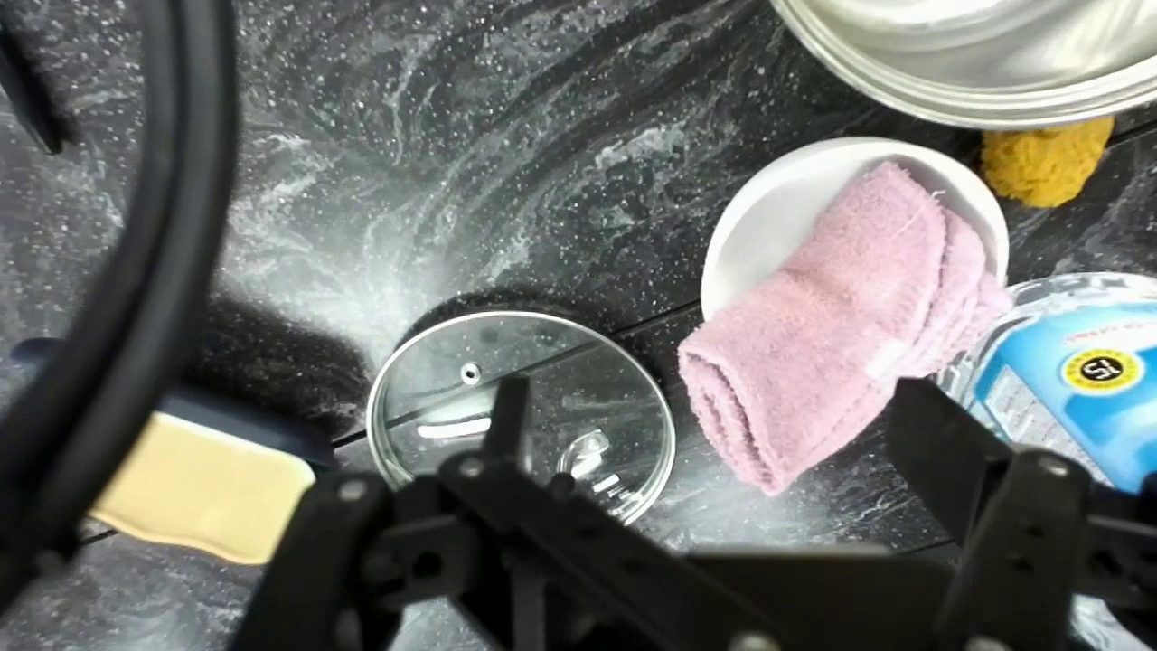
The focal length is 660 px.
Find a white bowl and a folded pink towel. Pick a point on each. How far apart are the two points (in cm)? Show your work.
White bowl: at (760, 225), depth ~ 28.9 cm
Folded pink towel: at (813, 334), depth ~ 28.0 cm
Difference in the image plane ~ 5.1 cm
Depth difference = 28.9 - 28.0 = 0.9 cm
Distance = sqrt(difference in the image plane**2 + depth difference**2) = sqrt(5.1**2 + 0.9**2) = 5.2 cm
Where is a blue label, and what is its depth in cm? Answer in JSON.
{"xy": [1084, 388], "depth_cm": 25.6}
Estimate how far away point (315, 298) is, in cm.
33.8
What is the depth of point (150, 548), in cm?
44.3
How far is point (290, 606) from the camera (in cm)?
8.4
